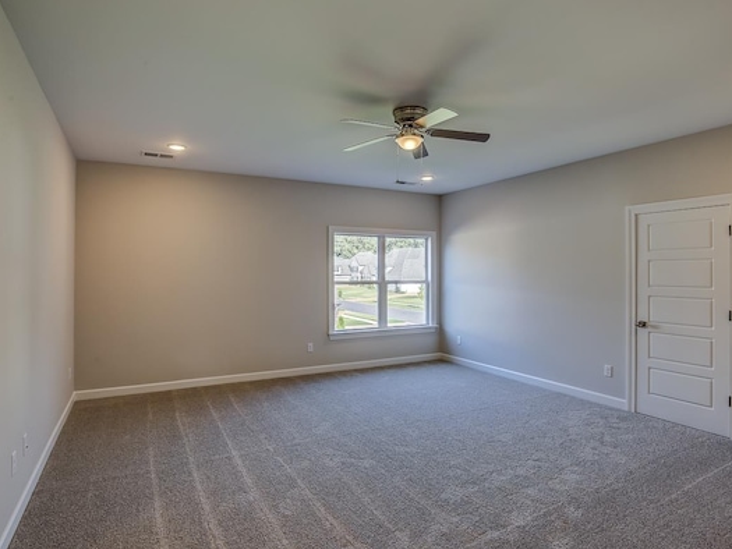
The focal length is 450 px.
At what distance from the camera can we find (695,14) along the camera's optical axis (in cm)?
224

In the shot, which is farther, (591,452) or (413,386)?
(413,386)

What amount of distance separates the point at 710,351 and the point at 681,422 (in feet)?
2.43

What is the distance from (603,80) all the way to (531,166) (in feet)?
8.01

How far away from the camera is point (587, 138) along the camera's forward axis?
4.27 meters

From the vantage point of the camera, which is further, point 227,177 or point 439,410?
point 227,177

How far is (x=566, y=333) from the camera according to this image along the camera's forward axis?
17.4 ft

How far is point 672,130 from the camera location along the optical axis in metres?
4.02

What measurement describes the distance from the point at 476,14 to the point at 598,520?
2843 millimetres

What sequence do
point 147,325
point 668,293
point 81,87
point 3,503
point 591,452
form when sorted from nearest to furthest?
1. point 3,503
2. point 81,87
3. point 591,452
4. point 668,293
5. point 147,325

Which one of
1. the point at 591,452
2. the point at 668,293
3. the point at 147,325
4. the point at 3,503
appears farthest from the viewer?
the point at 147,325

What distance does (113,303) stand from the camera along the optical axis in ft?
16.6

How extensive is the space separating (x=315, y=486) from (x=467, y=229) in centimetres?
470

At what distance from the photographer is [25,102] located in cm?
265

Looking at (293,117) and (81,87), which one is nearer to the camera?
(81,87)

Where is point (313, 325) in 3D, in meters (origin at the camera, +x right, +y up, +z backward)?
(-0.74, -0.71, -6.20)

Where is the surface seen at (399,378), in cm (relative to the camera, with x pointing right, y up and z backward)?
(44, -138, -595)

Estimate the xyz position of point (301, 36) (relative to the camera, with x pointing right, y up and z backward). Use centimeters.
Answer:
(-35, 129, -243)

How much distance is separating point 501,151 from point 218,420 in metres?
3.92

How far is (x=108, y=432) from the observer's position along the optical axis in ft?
12.8

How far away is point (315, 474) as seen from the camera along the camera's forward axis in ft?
10.4

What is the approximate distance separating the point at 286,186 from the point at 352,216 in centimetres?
105

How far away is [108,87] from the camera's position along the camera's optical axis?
3.05m
